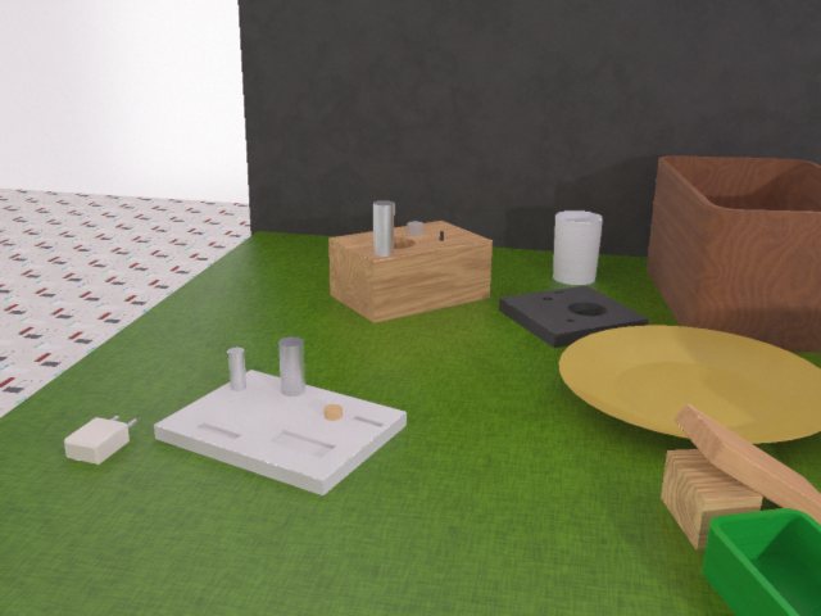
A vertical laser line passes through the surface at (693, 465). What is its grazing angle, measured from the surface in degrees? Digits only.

90

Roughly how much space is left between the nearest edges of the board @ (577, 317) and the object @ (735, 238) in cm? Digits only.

4

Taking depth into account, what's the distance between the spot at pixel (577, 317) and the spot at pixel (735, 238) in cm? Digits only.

19

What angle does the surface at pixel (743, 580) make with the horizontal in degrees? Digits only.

90

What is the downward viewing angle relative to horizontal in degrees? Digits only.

21

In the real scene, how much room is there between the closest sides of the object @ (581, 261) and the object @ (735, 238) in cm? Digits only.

8

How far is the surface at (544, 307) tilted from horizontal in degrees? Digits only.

1

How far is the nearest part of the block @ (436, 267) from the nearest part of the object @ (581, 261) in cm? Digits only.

12

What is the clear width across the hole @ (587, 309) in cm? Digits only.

5

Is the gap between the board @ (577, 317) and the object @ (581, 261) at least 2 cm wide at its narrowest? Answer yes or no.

yes

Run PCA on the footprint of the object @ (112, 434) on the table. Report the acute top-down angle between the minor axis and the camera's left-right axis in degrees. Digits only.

18

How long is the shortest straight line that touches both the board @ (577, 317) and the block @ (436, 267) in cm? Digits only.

4

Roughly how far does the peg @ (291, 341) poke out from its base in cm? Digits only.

5

